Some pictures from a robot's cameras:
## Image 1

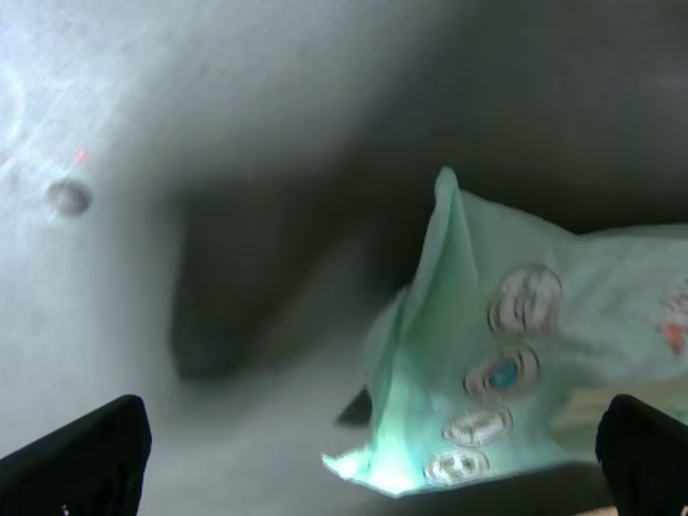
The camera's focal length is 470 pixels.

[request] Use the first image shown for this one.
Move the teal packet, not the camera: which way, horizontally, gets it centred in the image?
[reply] left
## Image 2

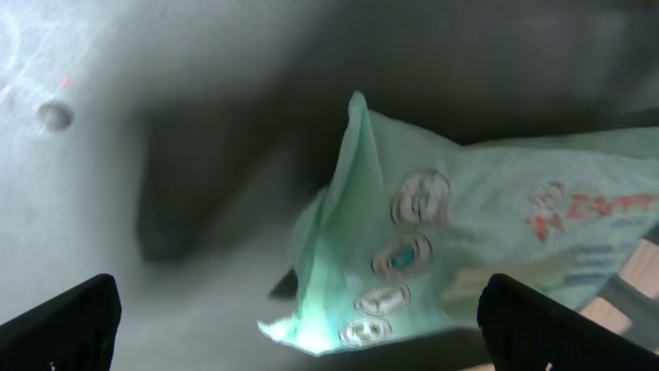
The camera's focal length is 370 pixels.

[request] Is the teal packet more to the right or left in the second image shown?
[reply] right
